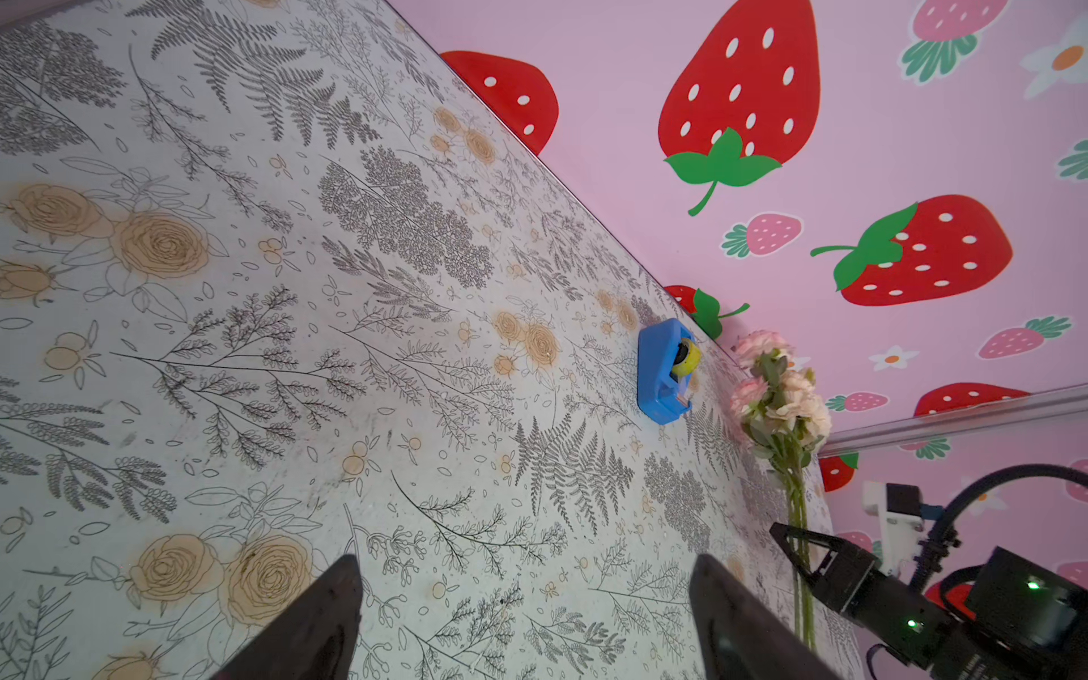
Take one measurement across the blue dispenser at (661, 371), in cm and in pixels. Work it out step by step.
Actual size ≈ 6.3 cm
Opposite edges: (637, 370), (692, 373)
Apparent size = sqrt((692 - 637)^2 + (373 - 370)^2) = 55 px
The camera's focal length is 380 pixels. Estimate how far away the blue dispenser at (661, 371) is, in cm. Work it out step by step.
Depth = focal length * actual size / apparent size = 380 * 6.3 / 55 = 43.5 cm
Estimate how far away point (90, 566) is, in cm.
15.8
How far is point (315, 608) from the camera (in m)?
0.07
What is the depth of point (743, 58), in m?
0.37
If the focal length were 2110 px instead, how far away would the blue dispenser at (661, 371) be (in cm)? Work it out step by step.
Depth = focal length * actual size / apparent size = 2110 * 6.3 / 55 = 241.7 cm
